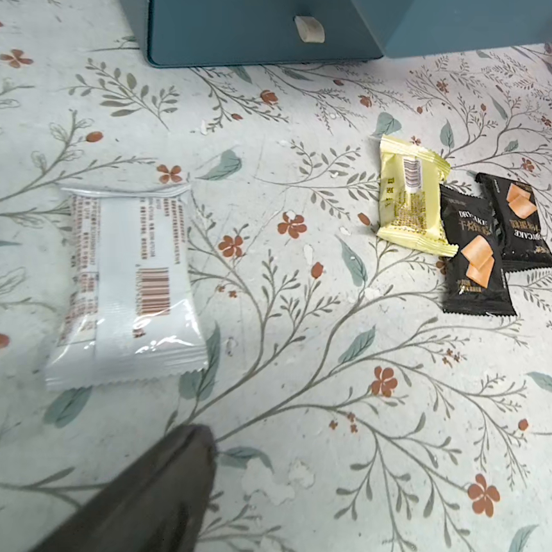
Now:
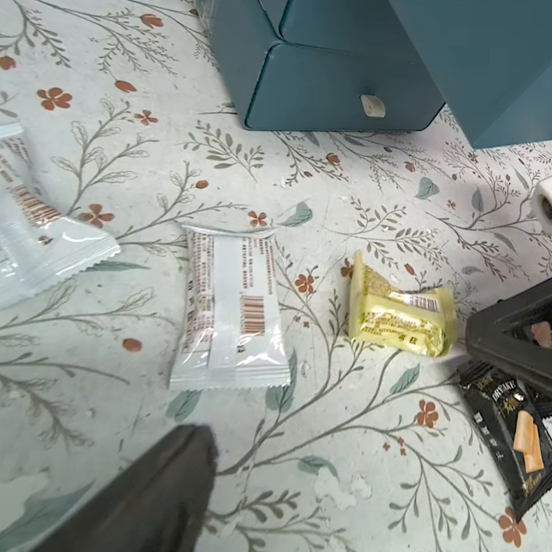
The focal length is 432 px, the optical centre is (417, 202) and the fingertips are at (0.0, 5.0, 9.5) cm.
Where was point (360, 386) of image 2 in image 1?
[301, 359]
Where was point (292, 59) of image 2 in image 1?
out of view
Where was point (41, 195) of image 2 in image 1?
out of view
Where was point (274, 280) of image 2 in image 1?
[184, 246]
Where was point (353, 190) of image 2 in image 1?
[294, 132]
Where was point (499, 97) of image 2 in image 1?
out of view
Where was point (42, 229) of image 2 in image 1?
out of view
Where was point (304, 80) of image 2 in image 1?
out of view
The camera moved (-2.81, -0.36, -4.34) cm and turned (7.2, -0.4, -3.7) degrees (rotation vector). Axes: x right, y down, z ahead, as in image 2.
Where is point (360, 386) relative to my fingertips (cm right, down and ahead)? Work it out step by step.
Match in image 1: (301, 359)
Lens distortion: small
Corrected for the turn = (301, 359) rotated by (-7.2, 0.4, 3.7) degrees = (286, 415)
Parallax in x = 286 - 360 = -74 px
Pixels from centre = 286 - 417 = -131 px
Depth = (focal length * move right - pixels from centre * move ahead) / parallax = (432 * (-2.81) - (-131) * (-4.34)) / (-74) = (-1213.92 - 568.54) / (-74) = -1782.46 / (-74) = 24.1 cm
Right of the camera ~ -3.2 cm
Down from the camera ~ 9.7 cm
Offset = (right, down, depth) - fingertips = (-3.2, 9.7, 24.1) - (0.0, 5.0, 9.5) = (-3.2, 4.7, 14.6) cm
If I closed now, would that point be between the fingertips? no
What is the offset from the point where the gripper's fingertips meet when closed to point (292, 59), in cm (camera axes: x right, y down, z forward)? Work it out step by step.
Match in image 1: out of view, so can't triangulate
Estimated depth ~ 27.5 cm
Right of the camera ~ -7.9 cm
Down from the camera ~ -8.5 cm
Offset = (right, down, depth) - fingertips = (-7.9, -8.5, 27.5) - (0.0, 5.0, 9.5) = (-7.9, -13.5, 18.0) cm
If I closed now, would that point be between the fingertips? no
